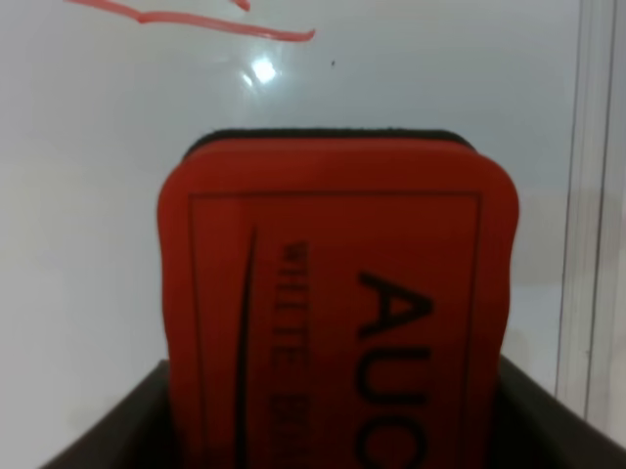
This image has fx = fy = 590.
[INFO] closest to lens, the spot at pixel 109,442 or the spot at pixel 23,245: the spot at pixel 109,442
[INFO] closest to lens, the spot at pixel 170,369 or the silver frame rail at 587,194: the spot at pixel 170,369
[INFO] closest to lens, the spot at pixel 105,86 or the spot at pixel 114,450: the spot at pixel 114,450
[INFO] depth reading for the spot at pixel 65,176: 21.2 cm
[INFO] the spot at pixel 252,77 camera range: 21.0 cm
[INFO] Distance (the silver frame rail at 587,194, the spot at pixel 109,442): 18.9 cm
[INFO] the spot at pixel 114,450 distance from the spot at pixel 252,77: 15.2 cm
